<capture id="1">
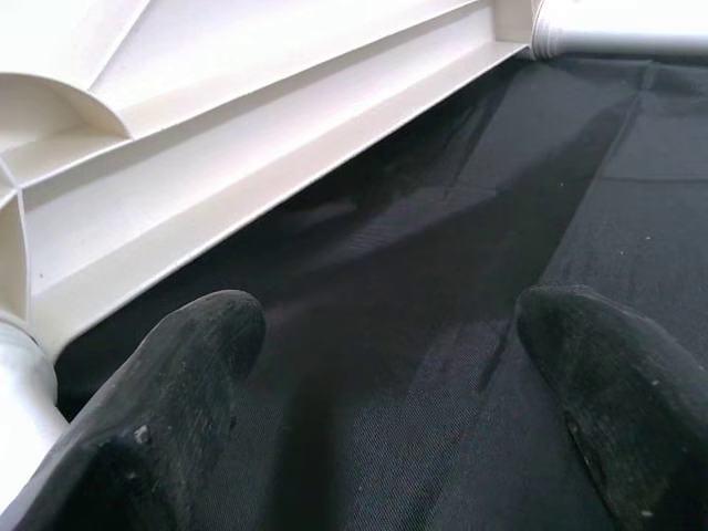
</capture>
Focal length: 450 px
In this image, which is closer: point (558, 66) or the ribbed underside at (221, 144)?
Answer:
the ribbed underside at (221, 144)
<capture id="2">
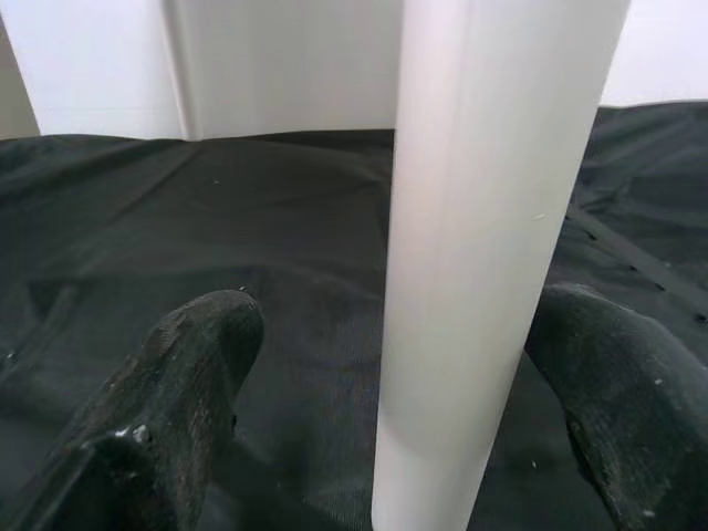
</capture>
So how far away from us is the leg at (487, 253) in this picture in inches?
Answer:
2.7 inches
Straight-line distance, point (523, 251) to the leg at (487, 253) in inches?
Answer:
0.2 inches
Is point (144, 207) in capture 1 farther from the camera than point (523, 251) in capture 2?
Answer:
yes
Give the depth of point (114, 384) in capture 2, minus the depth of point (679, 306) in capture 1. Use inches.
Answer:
-3.0 inches
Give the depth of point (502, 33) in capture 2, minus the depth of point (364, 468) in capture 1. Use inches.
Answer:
-2.4 inches
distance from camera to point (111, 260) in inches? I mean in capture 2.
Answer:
9.2 inches
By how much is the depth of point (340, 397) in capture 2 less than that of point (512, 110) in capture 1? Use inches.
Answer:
5.2 inches
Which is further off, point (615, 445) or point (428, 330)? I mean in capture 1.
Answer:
point (428, 330)
